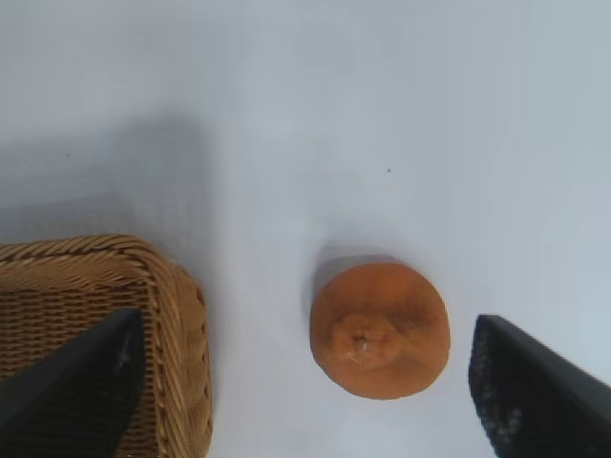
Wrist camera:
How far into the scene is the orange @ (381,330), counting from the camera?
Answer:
27.2 cm.
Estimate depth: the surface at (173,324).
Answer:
26.5 cm.
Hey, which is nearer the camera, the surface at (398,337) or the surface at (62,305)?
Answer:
The surface at (398,337).
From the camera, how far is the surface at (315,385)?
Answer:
33.6 cm.
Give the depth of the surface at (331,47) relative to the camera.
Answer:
35.1 cm.
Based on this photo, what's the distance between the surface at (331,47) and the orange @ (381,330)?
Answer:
20.2 cm.
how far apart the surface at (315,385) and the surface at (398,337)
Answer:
9.1 cm.
